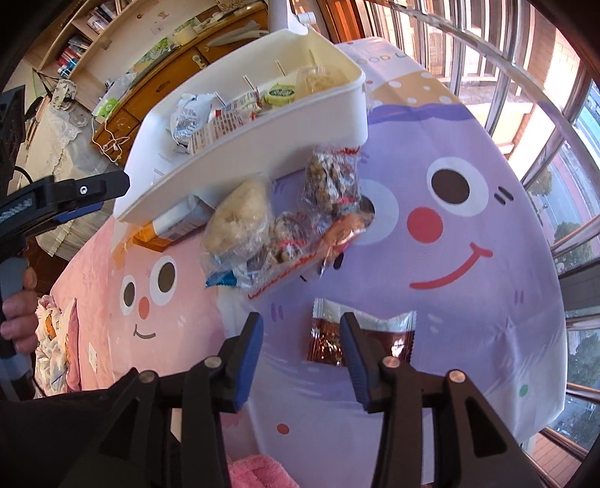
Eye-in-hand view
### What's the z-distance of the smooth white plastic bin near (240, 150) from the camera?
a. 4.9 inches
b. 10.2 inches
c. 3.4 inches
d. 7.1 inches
d

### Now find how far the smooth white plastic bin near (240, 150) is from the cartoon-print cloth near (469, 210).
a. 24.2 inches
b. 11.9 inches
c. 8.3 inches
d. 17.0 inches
c

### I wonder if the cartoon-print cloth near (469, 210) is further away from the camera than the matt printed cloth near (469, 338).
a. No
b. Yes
b

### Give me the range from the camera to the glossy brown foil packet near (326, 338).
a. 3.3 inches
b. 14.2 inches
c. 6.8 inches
c

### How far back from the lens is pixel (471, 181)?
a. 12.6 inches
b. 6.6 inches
b

